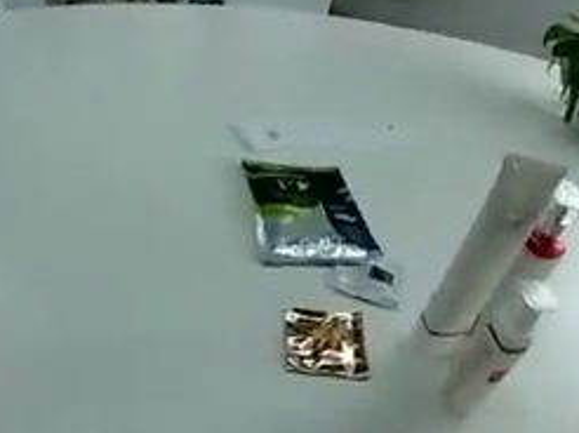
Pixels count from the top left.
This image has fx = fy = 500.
Operator: Cutting away the image from the bottom up, is the white tube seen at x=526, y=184 gone before the gold foil packet seen at x=321, y=342?
Robot: no
Operator: If the white tube and the gold foil packet seen at x=321, y=342 swapped places, which way would the white tube have to move across the image, left or right?
Robot: left
Operator: If the robot pushed the white tube sideways toward the gold foil packet seen at x=321, y=342, would it push to the right or left, as seen by the camera?
Robot: left
Operator: If the picture loses rows of pixels from its top, does the white tube outlast the gold foil packet seen at x=321, y=342?
Robot: no
